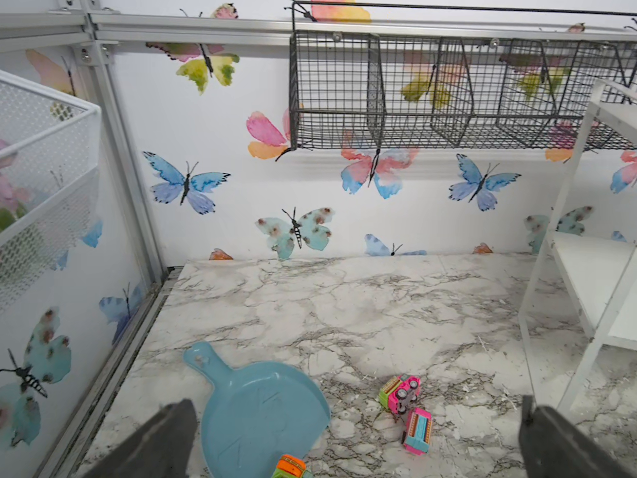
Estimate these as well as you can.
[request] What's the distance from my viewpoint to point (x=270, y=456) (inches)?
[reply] 15.8 inches
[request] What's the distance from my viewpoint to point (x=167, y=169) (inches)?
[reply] 24.4 inches
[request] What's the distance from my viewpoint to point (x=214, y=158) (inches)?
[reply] 24.0 inches
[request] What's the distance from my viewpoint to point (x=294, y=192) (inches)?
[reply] 25.4 inches
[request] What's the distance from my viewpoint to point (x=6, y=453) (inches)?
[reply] 17.4 inches
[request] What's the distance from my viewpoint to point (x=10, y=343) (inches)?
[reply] 17.7 inches
